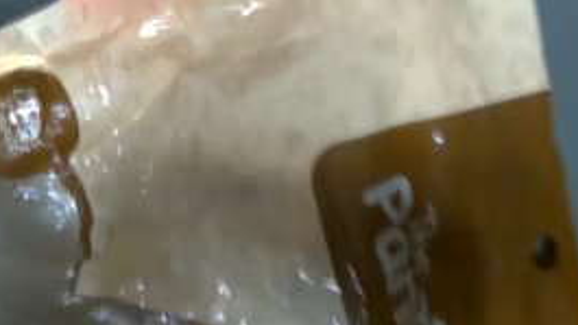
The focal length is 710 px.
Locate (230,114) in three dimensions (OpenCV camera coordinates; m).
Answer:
(-0.010, -0.008, 0.124)

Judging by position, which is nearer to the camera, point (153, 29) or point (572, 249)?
point (153, 29)

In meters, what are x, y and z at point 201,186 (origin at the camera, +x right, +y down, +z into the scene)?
(-0.016, 0.004, 0.125)

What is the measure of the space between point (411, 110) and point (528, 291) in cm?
5.1

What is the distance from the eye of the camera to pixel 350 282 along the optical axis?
0.125m

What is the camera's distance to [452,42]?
0.453ft

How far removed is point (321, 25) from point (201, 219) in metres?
0.040

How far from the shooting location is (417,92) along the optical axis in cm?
13.2

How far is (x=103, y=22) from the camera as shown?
126 millimetres

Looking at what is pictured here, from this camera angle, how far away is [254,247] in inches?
4.92

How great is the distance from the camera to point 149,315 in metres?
0.129

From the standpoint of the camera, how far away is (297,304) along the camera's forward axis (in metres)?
0.125

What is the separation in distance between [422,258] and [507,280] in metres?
0.025

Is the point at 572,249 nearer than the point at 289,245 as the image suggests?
No

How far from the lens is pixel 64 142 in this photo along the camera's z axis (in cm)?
12.6

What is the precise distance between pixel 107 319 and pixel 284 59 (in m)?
0.058

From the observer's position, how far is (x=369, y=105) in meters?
0.127

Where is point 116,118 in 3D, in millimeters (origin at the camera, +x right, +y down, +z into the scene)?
(-31, -8, 125)

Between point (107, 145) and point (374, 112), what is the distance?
0.048 meters

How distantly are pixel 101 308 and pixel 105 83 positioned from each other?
0.042 metres

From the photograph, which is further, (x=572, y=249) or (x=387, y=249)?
(x=572, y=249)
